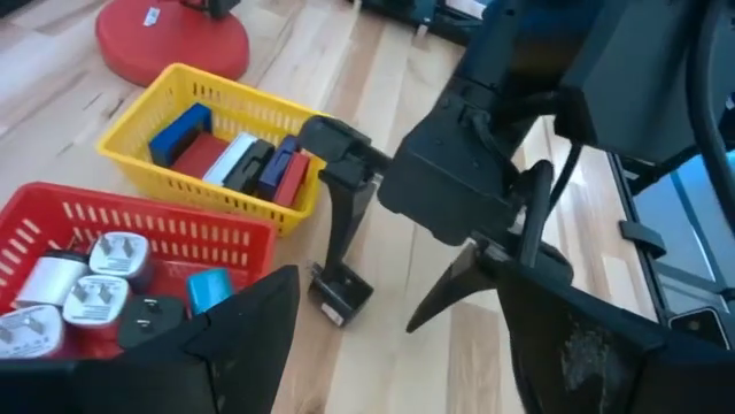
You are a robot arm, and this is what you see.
Which half of a mirrored copy of this photo contains the white adapter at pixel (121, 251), left or right?
(A) right
(B) left
(A)
Ranked by vertical place in the image, with rank 1 nearest the top edge, which of the black plug block at pixel (154, 314) or the white adapter has the lower-numbered rank?
(A) the black plug block
(B) the white adapter
(B)
If the image is read out row by row starting from the top, is the white adapter reached after the black plug block at pixel (154, 314)?
(A) no
(B) yes
(A)
